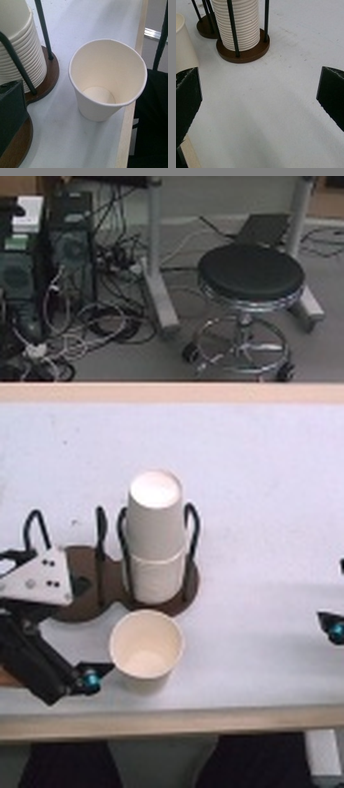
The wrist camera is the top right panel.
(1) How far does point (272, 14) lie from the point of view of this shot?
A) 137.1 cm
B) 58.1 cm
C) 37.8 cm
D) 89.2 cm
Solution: C
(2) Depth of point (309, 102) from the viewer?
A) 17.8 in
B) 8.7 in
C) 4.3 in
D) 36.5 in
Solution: B
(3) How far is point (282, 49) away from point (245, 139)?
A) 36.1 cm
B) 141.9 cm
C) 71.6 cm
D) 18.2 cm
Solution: D
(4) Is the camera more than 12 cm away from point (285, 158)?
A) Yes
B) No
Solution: A
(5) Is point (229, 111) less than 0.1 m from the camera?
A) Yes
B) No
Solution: B
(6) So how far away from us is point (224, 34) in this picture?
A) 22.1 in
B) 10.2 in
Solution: B
